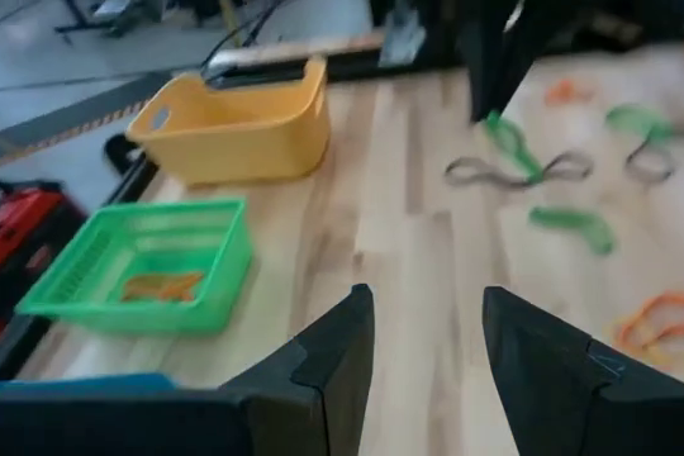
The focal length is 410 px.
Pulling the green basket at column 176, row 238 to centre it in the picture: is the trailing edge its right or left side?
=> left
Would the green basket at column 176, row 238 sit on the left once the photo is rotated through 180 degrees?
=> no
